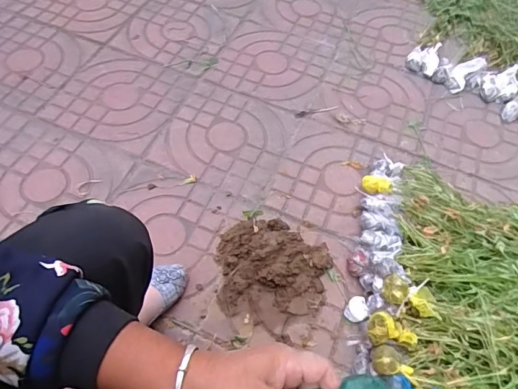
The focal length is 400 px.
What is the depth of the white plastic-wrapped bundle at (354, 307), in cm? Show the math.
Opposite edges: (356, 295), (356, 323)
Actual span: about 5.4 cm
Span in the image = 323 - 295 = 28 px
Depth = focal length * actual span / span in the image = 400 * 5.4 / 28 = 77.1 cm
